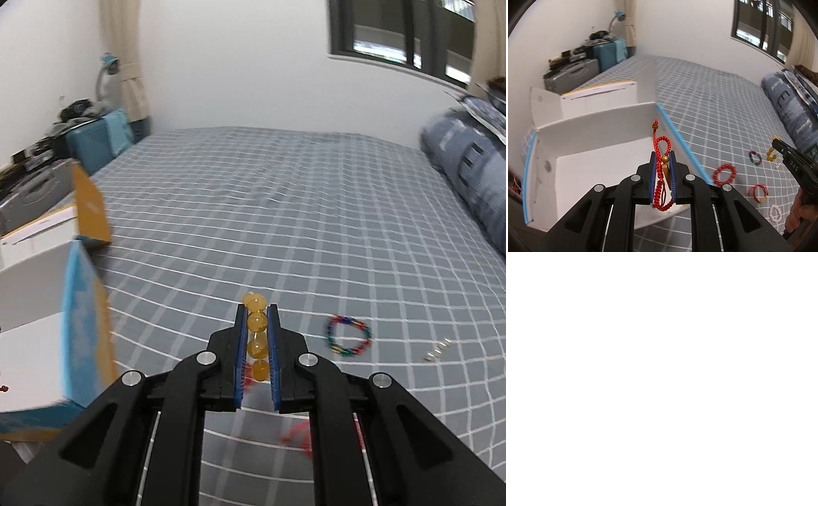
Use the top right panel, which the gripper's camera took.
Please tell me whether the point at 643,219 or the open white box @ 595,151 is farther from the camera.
That would be the open white box @ 595,151.
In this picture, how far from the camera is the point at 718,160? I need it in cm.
Its depth is about 31.3 cm.
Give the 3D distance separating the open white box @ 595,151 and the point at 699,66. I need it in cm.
My estimate is 107.5 cm.
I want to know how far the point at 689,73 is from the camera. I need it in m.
It's about 0.869 m away.
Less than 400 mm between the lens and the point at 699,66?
no
